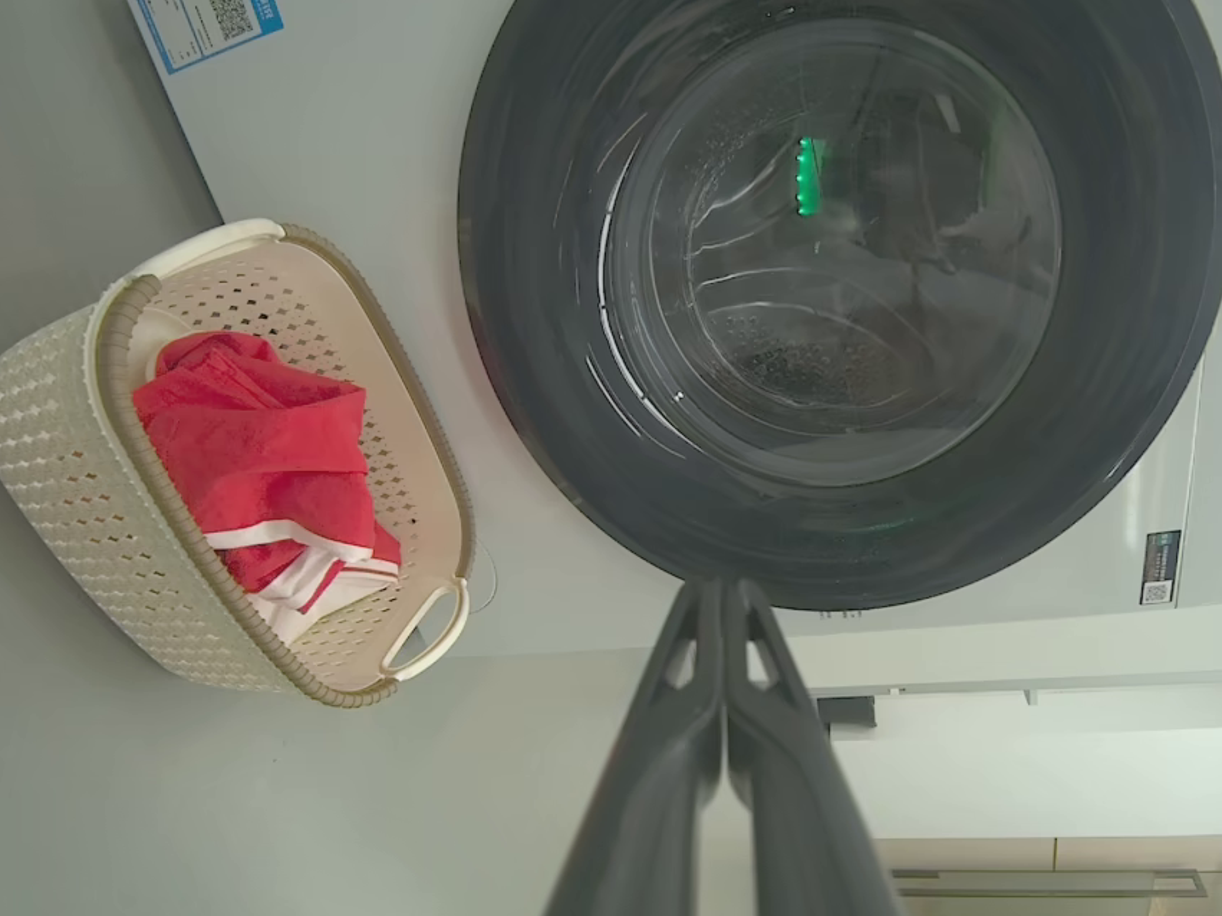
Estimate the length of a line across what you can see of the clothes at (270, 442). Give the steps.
Actual span ~ 20.5 cm
Endpoints: (210, 334), (359, 599)
Span in pixels = sqrt((359 - 210)**2 + (599 - 334)**2) = 304 px
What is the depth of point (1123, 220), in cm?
41.4
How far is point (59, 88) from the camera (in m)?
0.407
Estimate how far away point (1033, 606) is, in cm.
57.3
